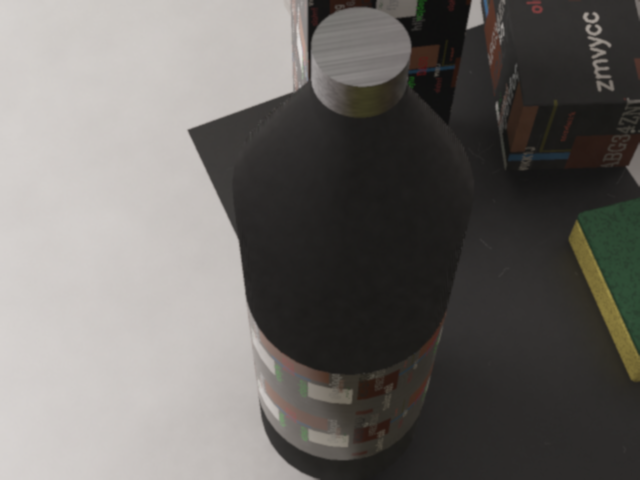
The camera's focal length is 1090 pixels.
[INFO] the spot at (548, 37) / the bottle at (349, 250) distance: 13 in
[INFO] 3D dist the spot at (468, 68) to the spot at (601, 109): 5 in
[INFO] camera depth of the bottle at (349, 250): 14 in
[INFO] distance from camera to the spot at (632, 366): 24 in
